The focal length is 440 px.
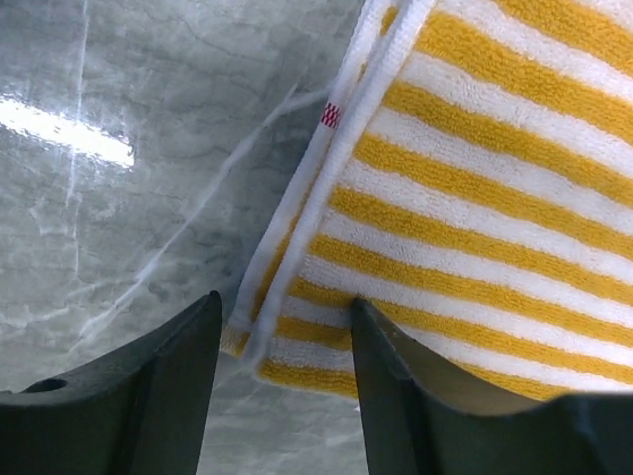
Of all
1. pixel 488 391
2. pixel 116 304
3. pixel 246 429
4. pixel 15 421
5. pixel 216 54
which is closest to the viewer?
pixel 15 421

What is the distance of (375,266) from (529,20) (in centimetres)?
8.6

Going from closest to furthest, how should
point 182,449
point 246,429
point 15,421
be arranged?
point 15,421 → point 182,449 → point 246,429

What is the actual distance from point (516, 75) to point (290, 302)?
100mm

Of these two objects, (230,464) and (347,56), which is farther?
(230,464)

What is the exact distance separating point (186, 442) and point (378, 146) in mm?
98

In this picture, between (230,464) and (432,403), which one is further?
(230,464)

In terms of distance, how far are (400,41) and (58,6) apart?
0.300ft

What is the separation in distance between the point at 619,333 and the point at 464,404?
16.8 cm

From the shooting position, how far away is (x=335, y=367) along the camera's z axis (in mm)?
161

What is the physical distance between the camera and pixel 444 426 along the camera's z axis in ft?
0.172

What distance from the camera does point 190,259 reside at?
150 millimetres

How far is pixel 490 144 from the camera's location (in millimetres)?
143

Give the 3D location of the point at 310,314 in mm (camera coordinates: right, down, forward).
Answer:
(-2, 27, 152)

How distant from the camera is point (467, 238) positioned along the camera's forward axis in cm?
15.4

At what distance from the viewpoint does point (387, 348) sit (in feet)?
0.320

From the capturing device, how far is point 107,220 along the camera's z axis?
0.139 metres

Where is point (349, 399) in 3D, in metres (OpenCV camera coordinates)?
(0.014, 0.070, 0.190)

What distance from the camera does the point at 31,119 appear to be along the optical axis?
0.123 metres

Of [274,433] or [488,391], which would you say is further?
[274,433]

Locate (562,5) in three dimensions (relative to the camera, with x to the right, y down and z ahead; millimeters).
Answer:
(71, -67, 132)

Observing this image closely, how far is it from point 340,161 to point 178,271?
66 mm

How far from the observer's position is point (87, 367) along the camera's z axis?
3.33 inches
